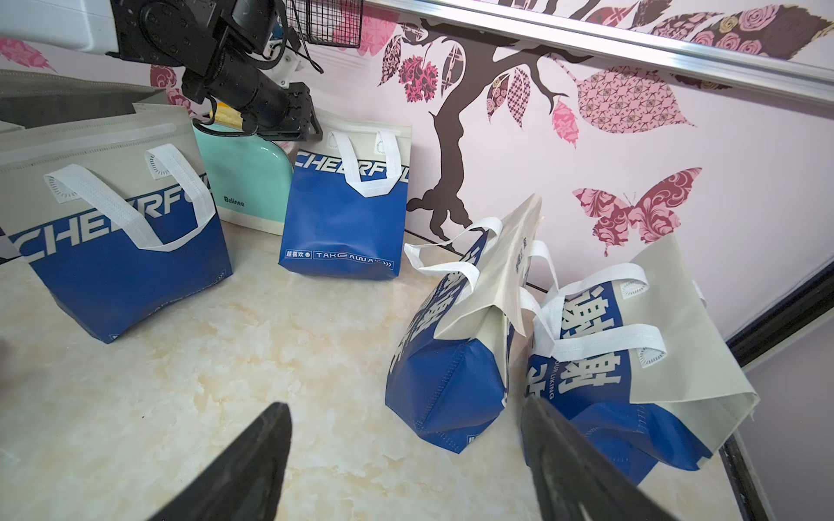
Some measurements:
Prompt: For alignment with the takeout bag at (638, 371), is a rightward move of the end effector required? Return a boolean.
Response: true

Prompt: How much left-right adjustment before the fingers are lined up with the white handle strap at (372, 189)? Report lengths in inches.
Response: left 2.4

Prompt: What forward advance puts the fingertips level with the white handle strap at (372, 189)? Report lengths in inches. Digits only.
Response: 16.4

